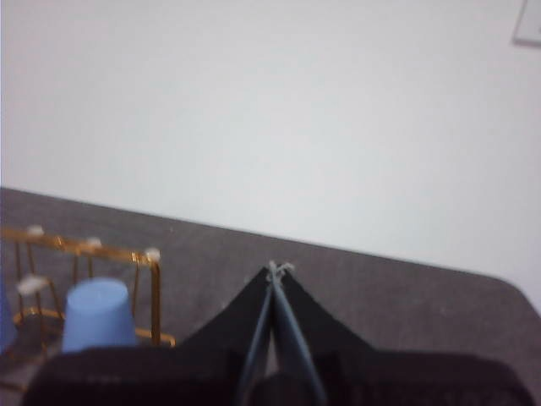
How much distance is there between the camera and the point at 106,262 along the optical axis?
2.283 ft

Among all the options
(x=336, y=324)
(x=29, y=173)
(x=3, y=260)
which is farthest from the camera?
(x=29, y=173)

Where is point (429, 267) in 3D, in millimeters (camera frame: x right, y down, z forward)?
(328, 142, 823)

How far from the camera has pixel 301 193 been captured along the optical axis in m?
0.834

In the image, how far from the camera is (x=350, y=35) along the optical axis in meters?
0.708

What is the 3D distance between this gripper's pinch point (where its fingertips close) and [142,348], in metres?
0.079

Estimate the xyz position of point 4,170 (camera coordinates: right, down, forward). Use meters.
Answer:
(-0.647, -0.075, 0.907)

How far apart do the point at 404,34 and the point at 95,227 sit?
0.718 metres

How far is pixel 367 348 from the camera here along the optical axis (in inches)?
3.08

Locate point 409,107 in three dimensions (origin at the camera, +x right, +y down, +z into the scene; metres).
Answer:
(0.255, -0.181, 0.738)

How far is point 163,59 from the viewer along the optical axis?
0.764 meters

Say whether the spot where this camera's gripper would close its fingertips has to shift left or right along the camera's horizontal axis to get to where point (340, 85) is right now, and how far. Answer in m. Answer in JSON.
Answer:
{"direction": "right", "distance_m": 0.122}

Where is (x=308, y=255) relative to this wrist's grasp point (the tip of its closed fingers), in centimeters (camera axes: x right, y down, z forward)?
(6.6, 8.7, 67.2)

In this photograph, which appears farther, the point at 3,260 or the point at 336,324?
the point at 3,260

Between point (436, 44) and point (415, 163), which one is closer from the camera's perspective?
point (436, 44)

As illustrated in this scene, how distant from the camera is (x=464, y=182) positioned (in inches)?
30.54

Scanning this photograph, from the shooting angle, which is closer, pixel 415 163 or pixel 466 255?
pixel 415 163

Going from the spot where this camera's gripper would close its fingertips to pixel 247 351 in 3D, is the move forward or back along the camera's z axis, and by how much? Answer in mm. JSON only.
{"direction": "back", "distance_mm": 55}

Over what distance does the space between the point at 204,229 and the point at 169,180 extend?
13.7 cm

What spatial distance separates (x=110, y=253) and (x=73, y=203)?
0.555 m

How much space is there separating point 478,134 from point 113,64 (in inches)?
29.02

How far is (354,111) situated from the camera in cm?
75.5

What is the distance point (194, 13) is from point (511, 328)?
2.648 feet

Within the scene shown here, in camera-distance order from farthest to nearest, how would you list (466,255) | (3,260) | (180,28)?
(466,255) → (180,28) → (3,260)

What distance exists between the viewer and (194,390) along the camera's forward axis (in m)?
0.053

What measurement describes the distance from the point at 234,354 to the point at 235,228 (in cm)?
81.8

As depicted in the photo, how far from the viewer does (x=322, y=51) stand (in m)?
0.723
